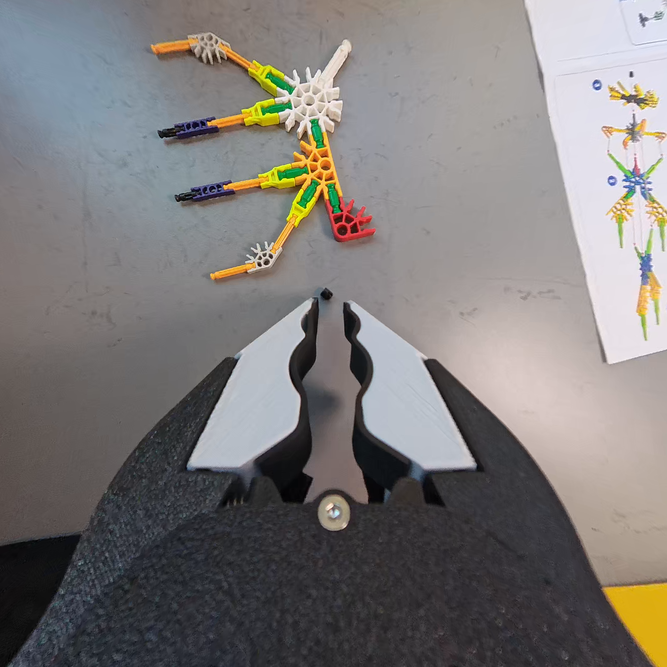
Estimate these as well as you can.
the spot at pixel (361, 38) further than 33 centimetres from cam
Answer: no
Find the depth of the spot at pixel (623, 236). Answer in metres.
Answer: ~0.180 metres
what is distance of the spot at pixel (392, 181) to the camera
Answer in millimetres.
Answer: ~168 millimetres
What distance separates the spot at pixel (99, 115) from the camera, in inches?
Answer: ~6.1 inches
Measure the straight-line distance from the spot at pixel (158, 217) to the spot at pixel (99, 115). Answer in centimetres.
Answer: ~6.4 centimetres
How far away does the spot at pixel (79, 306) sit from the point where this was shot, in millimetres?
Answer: ~152 millimetres
